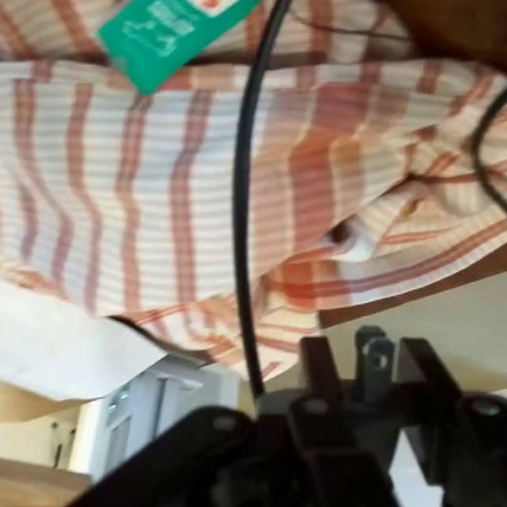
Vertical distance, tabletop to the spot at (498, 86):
0.0 cm
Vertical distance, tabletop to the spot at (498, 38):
0.0 cm
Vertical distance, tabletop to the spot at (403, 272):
2.6 cm
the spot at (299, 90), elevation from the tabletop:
2.8 cm
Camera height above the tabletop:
24.8 cm
